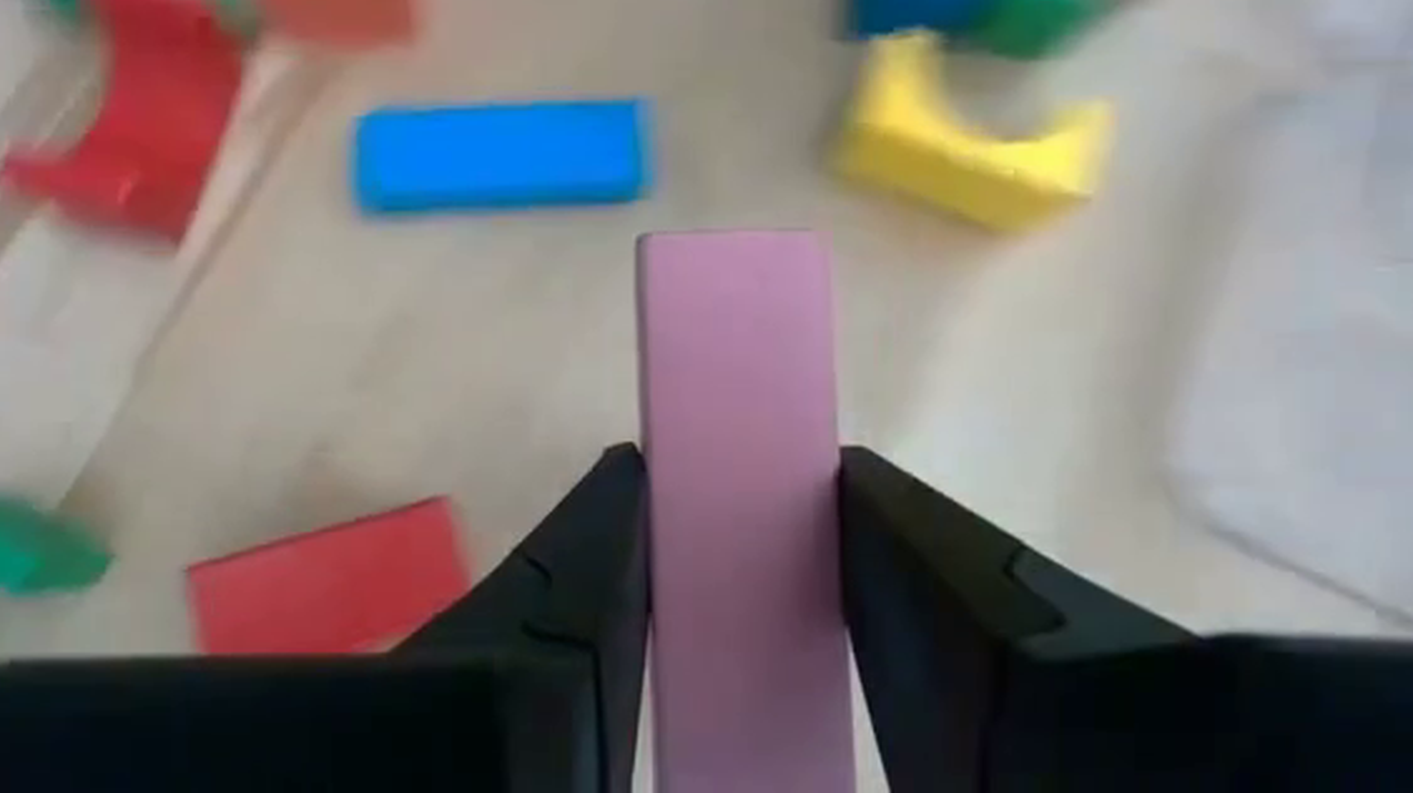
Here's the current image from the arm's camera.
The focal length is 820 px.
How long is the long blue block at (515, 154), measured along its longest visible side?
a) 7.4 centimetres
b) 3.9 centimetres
a) 7.4 centimetres
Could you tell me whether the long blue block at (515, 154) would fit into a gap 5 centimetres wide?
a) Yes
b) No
a) Yes
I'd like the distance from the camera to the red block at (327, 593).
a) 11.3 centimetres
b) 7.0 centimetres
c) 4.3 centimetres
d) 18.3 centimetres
d) 18.3 centimetres
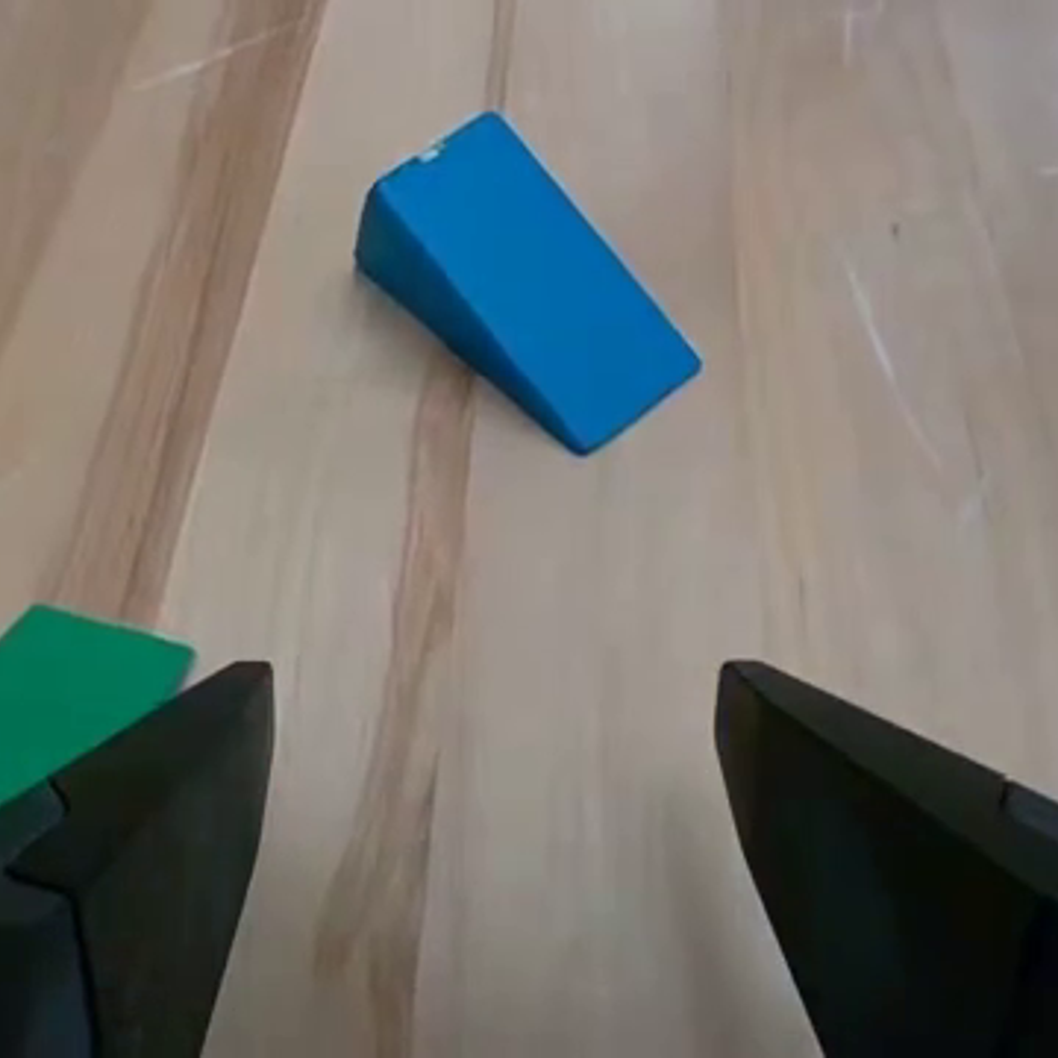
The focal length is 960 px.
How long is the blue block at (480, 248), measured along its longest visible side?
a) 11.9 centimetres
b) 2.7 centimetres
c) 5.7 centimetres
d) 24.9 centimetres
c) 5.7 centimetres
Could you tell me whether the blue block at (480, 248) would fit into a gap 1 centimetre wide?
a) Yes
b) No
b) No
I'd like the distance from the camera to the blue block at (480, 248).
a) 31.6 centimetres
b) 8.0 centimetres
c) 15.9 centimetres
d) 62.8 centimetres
c) 15.9 centimetres
